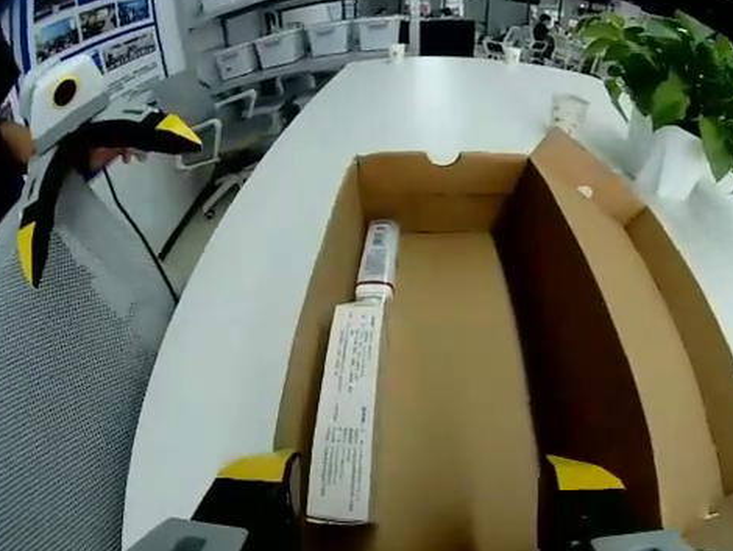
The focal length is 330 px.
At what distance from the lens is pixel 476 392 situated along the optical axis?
0.201 metres

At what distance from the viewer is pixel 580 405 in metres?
0.143

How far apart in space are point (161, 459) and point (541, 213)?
352 mm

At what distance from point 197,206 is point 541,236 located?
2.250m

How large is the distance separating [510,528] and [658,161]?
50.6 cm

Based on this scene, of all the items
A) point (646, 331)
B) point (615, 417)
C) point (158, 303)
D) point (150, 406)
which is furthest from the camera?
point (158, 303)

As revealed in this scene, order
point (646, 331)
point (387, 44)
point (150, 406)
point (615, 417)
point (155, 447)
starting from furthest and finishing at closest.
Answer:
point (387, 44)
point (150, 406)
point (155, 447)
point (646, 331)
point (615, 417)

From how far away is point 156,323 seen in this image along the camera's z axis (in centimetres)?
29.3

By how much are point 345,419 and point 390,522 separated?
7.8cm

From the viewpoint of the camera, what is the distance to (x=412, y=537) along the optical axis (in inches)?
5.56

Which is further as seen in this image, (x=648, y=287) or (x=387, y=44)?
(x=387, y=44)

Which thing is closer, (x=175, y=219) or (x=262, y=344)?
(x=262, y=344)

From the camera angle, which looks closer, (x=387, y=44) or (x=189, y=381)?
(x=189, y=381)

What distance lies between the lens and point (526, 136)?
49.2cm

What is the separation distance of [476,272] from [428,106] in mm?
499

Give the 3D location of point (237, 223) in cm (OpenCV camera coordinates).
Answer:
(-16.1, -6.5, 38.6)

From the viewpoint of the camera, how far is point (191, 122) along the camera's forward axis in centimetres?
161.6

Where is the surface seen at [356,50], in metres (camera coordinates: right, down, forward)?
(-0.134, -1.510, 1.845)

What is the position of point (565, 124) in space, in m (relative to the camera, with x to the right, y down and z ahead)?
(0.339, -0.283, 0.466)

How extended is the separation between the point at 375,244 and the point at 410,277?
0.139 ft

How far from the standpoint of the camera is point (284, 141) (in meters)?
0.565

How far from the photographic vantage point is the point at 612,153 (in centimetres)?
44.8

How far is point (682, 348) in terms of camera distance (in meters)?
0.175
